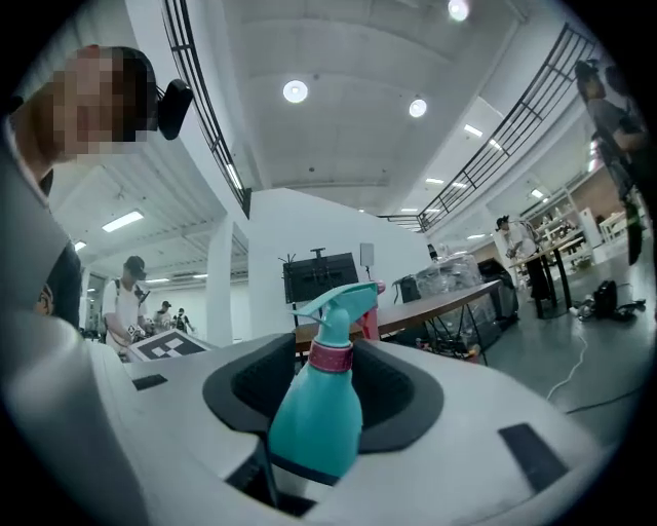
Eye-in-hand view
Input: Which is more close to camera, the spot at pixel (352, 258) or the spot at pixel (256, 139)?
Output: The spot at pixel (352, 258).
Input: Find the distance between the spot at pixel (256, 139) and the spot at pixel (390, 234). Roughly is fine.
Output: Around 3.9 m.
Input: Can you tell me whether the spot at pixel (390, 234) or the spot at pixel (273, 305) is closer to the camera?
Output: The spot at pixel (273, 305).
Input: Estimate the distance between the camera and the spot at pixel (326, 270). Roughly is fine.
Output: Around 2.3 m.
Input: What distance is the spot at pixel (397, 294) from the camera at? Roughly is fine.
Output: Around 2.3 m.
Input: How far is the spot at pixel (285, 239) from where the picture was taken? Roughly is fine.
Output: Around 2.6 m.
